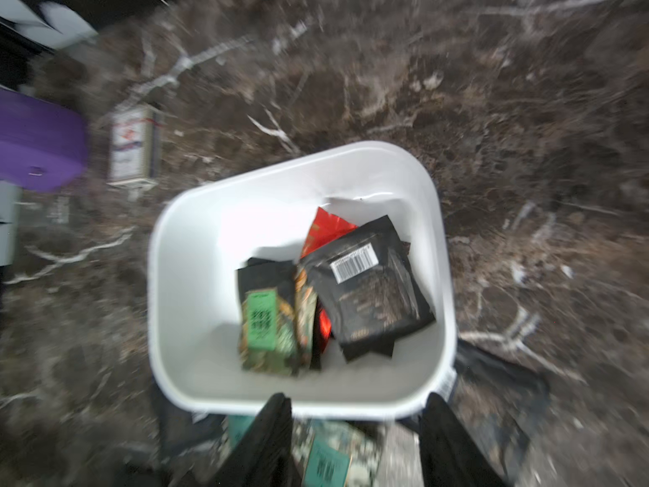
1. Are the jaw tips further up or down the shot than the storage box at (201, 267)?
down
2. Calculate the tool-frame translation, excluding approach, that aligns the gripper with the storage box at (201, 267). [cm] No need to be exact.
left: 15 cm / down: 6 cm
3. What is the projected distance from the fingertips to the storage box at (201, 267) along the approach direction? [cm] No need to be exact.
17 cm
